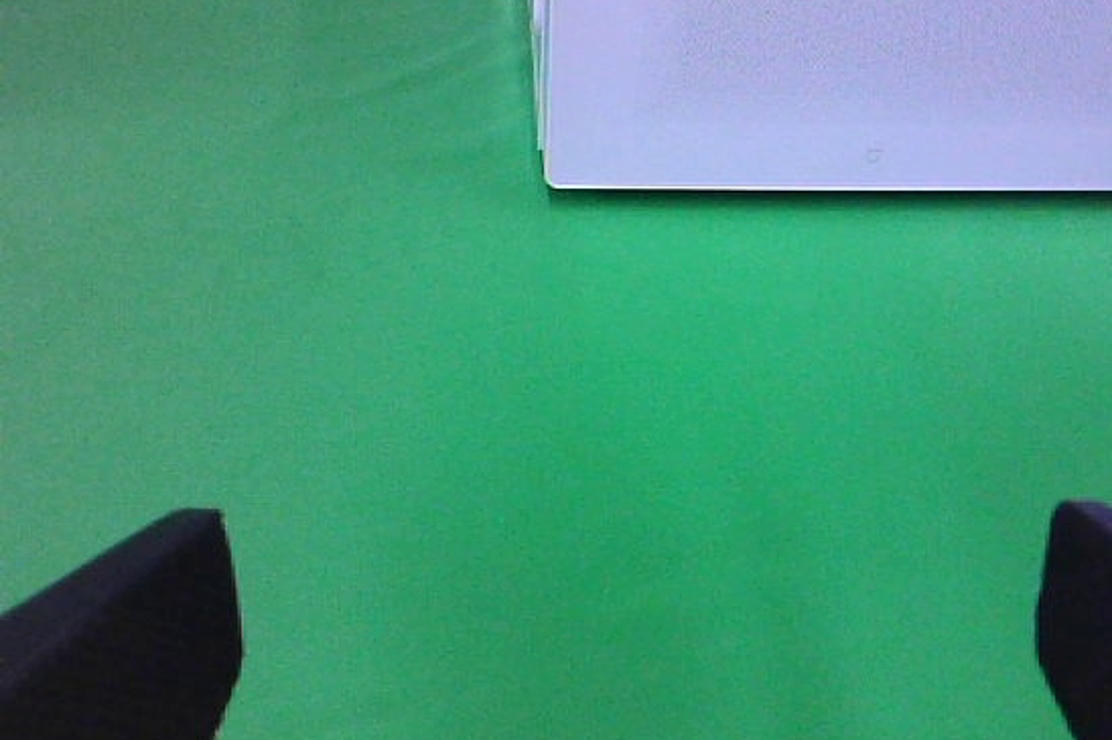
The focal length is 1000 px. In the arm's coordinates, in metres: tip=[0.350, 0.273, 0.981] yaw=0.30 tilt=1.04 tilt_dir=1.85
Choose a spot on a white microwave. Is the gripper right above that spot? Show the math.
White microwave: pixel (914, 19)
Spot straight below the gripper: below the picture
Offset right in the picture ≈ 0.126 m
Offset up in the picture ≈ 0.327 m
Picture right, in the arm's axes = (cos(yaw), sin(yaw)) = (cos(0.30), sin(0.30)) = (0.955, 0.296)
Picture up, in the arm's axes = (-sin(yaw), cos(yaw)) = (-0.296, 0.955)
Move = offset right × picture right + offset up × picture up = 0.126 × (0.955, 0.296) + 0.327 × (-0.296, 0.955) = (0.024, 0.350) m
New position = tip + move = (0.350, 0.273) + (0.024, 0.350) = (0.374, 0.623) m
Length of the move = √(0.024² + 0.350²) = 0.351 m
Lined up (within 0.02 m)? 0.351 ≥ 0.02, so no
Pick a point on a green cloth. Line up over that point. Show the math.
Green cloth: pixel (609, 384)
Spot straight below the gripper: below the picture
Offset right in the picture ≈ -0.002 m
Offset up in the picture ≈ 0.203 m
Picture right, in the arm's axes = (cos(yaw), sin(yaw)) = (cos(0.30), sin(0.30)) = (0.955, 0.296)
Picture up, in the arm's axes = (-sin(yaw), cos(yaw)) = (-0.296, 0.955)
Move = offset right × picture right + offset up × picture up = -0.002 × (0.955, 0.296) + 0.203 × (-0.296, 0.955) = (-0.062, 0.193) m
New position = tip + move = (0.350, 0.273) + (-0.062, 0.193) = (0.288, 0.466) m
Length of the move = √((-0.062)² + 0.193²) = 0.203 m
Lined up already (within 0.02 m)? 0.203 ≥ 0.02, so no
